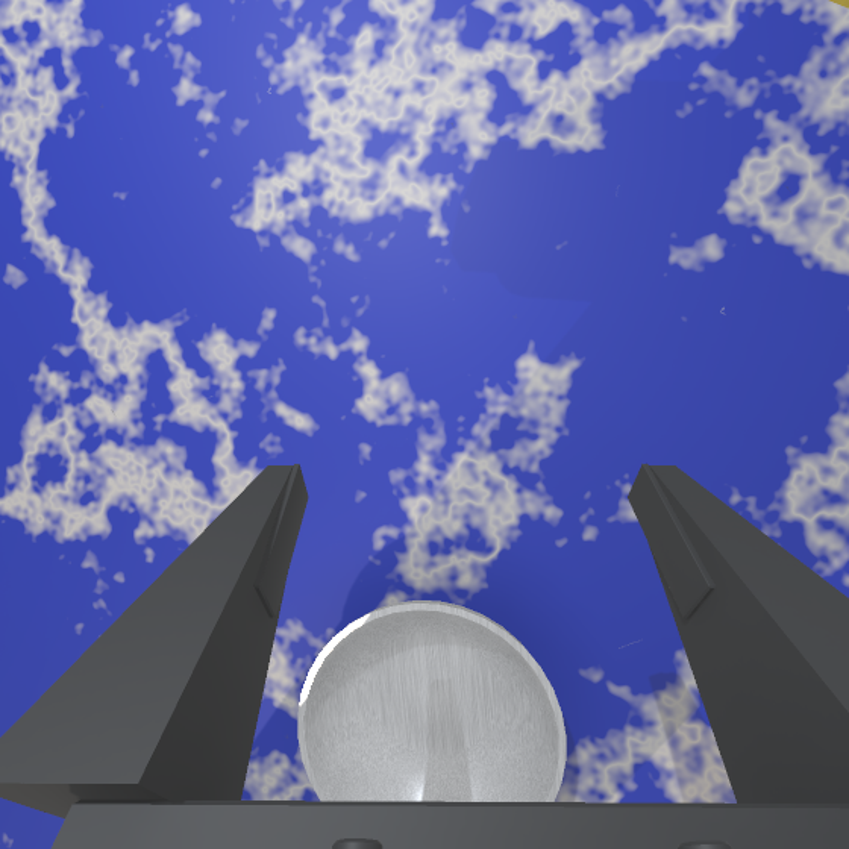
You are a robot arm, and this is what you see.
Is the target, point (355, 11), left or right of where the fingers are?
Should be left.
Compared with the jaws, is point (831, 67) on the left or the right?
Pretty sure it's right.
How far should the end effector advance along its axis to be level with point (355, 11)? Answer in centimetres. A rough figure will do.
Looks like 22 cm.
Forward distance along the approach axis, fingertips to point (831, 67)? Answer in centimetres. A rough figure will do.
Point (831, 67) is 18 cm ahead.
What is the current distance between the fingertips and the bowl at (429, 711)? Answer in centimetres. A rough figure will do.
The fingertips are 17 cm from the bowl at (429, 711).
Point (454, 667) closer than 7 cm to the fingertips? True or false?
false
